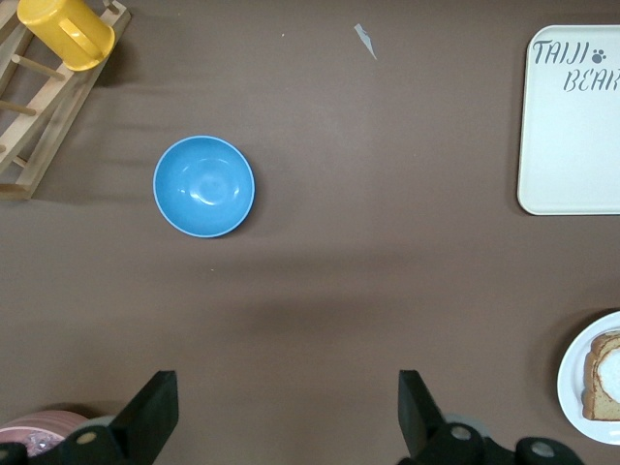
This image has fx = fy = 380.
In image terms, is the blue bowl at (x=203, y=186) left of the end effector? yep
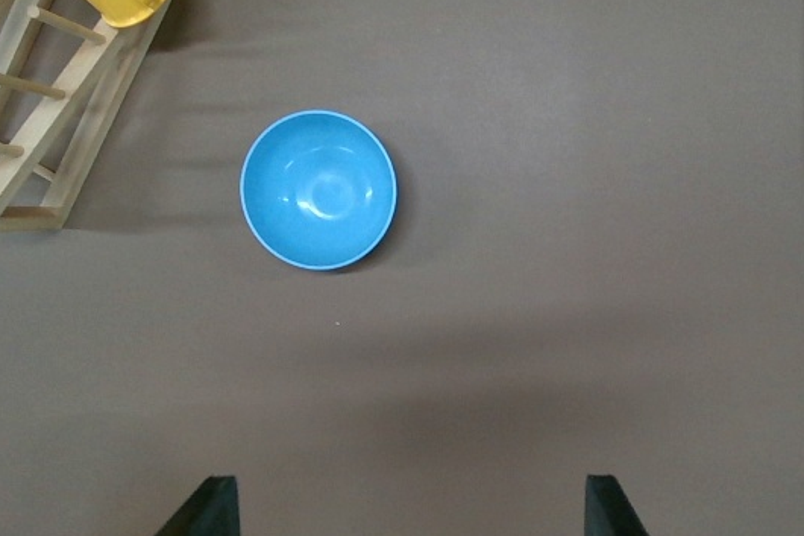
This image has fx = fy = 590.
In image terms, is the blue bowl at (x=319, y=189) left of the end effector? yep
